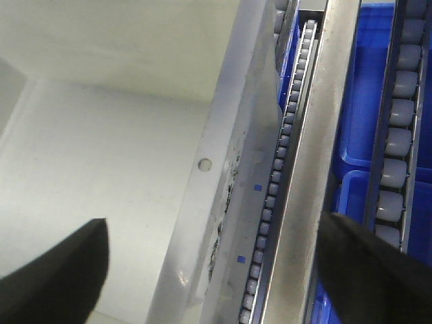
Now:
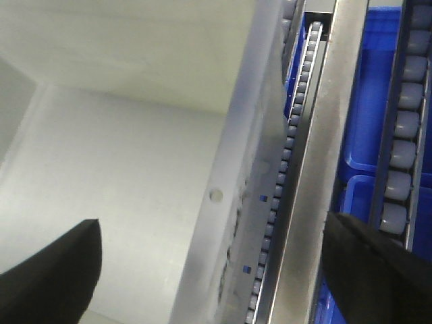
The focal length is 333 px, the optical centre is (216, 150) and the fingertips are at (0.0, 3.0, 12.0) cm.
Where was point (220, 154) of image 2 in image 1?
[208, 124]
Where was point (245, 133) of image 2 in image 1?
[235, 103]
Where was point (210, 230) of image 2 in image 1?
[199, 198]
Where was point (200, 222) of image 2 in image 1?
[188, 191]
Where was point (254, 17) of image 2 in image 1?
out of view
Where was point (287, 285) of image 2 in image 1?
[282, 274]
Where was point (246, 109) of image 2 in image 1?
[235, 79]
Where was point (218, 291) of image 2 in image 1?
[208, 268]
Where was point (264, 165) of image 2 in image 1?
[258, 155]
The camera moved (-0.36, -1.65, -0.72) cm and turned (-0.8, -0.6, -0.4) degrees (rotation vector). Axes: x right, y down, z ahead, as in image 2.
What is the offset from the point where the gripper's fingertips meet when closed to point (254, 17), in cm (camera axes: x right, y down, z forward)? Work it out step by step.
Match in image 1: out of view, so can't triangulate
Estimated depth ~ 21.7 cm
Right of the camera = (x - centre x) * depth / focal length = (254 - 216) * 21.7 / 333 = 2.5 cm
Down from the camera = (y - centre y) * depth / focal length = (17 - 150) * 21.7 / 333 = -8.7 cm
From the fingertips = (right, down, depth) - fingertips = (2.5, -8.7, 21.7) - (0.0, 3.0, 12.0) = (2.5, -11.7, 9.7) cm
Is that point where the fingertips would close? no
